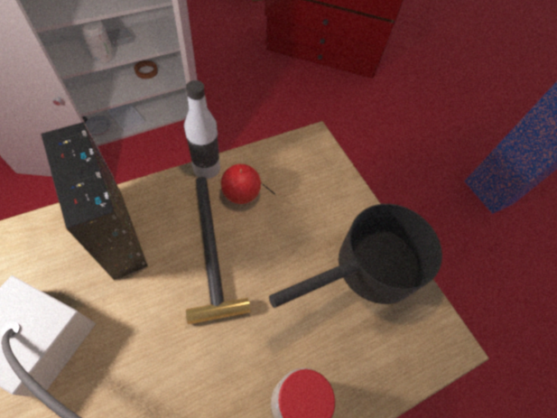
Quick one: point x=173, y=153 or point x=379, y=219, which is farther out from the camera?
point x=173, y=153

Roughly how far is the bottle near x=201, y=133 from the pot near x=383, y=254 in the actual scene (cm)? A rough figure will do.
43

The bottle near x=201, y=133 and the jar near x=303, y=398: which one is nearer to the camera?
jar

Between the box near x=92, y=200 and the jar near x=303, y=398, what's the distance (cm)? A rough figure will do.
40

Is the pot near x=383, y=254 set back farther from the camera than the box near x=92, y=200? Yes or no?
Yes

